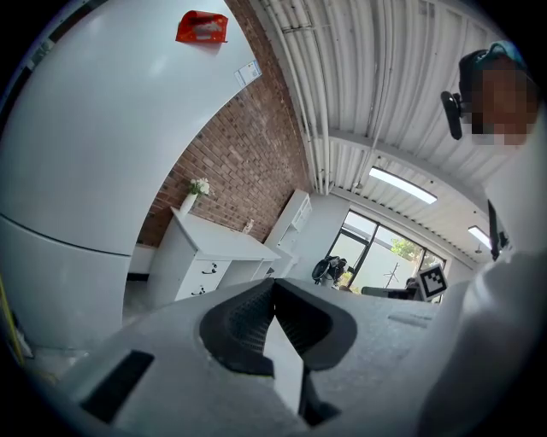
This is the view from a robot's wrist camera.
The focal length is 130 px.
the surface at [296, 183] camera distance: 2.5 metres
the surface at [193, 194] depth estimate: 0.9 metres
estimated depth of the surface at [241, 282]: 1.4 metres
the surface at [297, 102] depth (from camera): 1.4 metres
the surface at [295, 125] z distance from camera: 1.7 metres
